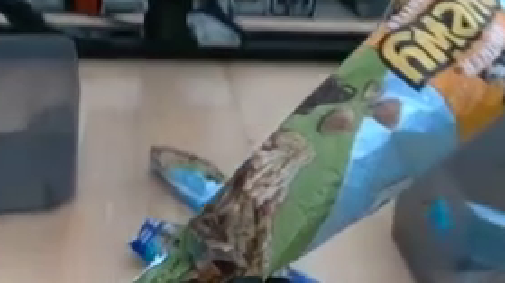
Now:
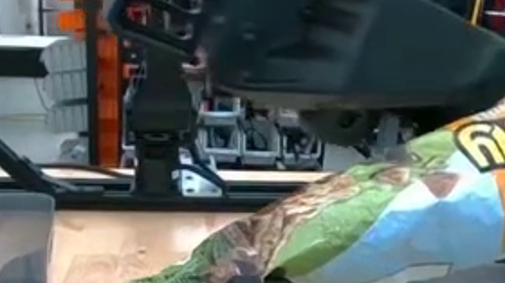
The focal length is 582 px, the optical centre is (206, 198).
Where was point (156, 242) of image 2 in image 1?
[173, 94]
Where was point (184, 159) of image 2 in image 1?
[199, 4]
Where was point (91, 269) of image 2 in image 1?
[109, 123]
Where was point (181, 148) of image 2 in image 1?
out of view
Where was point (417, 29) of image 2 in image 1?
out of view
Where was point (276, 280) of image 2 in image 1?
on the gripper
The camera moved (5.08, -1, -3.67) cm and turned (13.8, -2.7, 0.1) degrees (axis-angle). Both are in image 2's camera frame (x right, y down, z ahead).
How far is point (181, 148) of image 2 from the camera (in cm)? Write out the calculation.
In image 1: out of view, so can't triangulate
Depth by eye ~ 73.6 cm
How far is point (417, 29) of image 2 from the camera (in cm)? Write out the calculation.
In image 1: out of view, so can't triangulate
Depth by eye ~ 14.5 cm
